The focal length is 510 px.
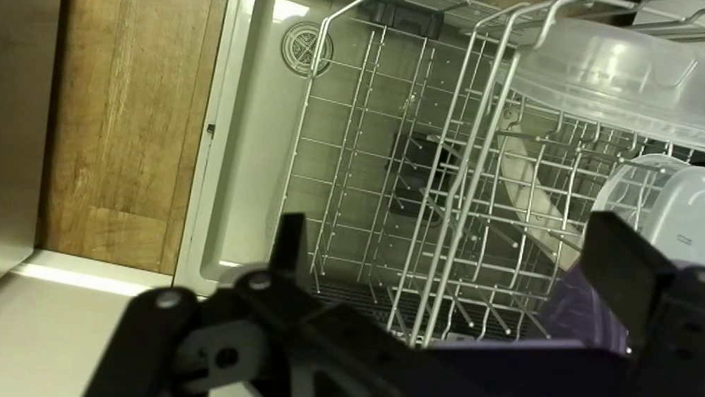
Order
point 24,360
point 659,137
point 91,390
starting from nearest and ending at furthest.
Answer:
point 91,390
point 659,137
point 24,360

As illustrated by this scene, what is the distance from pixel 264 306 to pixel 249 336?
0.01 meters

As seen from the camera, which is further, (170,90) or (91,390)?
(170,90)

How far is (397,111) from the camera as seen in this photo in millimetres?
863

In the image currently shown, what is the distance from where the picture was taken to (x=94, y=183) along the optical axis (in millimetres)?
1079

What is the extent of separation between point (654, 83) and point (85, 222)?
1.09 meters

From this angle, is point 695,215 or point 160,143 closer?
point 695,215

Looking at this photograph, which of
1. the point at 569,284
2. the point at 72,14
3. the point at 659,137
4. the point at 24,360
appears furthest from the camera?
the point at 72,14

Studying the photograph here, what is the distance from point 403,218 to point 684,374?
825mm

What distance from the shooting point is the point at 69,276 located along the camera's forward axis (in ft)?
3.41

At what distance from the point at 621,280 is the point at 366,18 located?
0.73 metres

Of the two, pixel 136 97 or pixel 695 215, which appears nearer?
pixel 695 215

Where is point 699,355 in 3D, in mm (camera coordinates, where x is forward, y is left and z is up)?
(87, -58, -26)

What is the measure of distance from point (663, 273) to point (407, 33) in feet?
2.32

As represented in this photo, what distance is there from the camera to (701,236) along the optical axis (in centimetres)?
43.5

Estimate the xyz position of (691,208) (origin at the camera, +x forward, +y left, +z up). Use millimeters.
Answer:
(431, -283, -8)

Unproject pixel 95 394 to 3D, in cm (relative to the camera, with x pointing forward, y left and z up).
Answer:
(8.3, 4.1, -3.1)

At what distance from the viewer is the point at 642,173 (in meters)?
0.48

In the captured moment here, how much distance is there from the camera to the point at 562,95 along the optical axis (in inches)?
13.70

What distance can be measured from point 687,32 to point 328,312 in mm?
404

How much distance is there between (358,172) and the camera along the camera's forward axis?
2.911 feet

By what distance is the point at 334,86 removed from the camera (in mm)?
849

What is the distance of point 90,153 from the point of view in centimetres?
106.3
